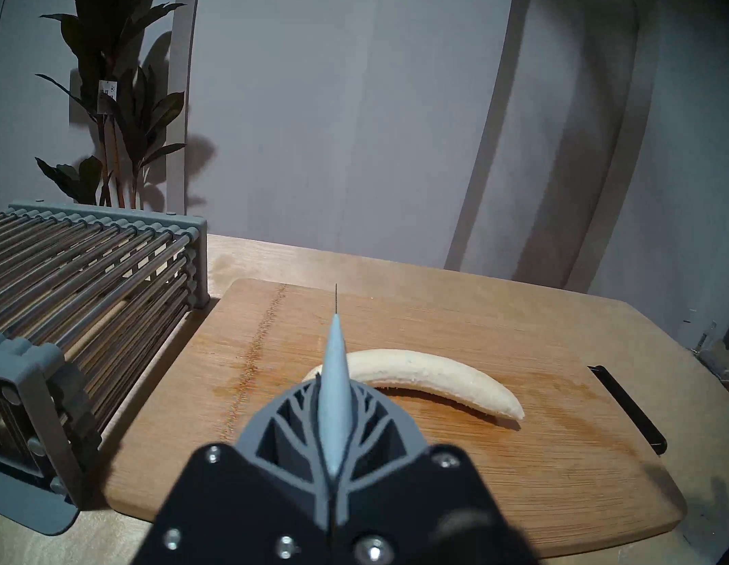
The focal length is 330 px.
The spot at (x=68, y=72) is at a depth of 1.21 m.
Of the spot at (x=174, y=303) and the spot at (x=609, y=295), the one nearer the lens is the spot at (x=174, y=303).
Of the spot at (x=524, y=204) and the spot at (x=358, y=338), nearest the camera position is the spot at (x=358, y=338).
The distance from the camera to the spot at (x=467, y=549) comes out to 0.05 m.
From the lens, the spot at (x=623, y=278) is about 1.63 m away.
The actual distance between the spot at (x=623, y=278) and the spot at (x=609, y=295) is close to 0.11 m.
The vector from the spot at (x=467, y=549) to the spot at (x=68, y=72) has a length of 2.12 m.
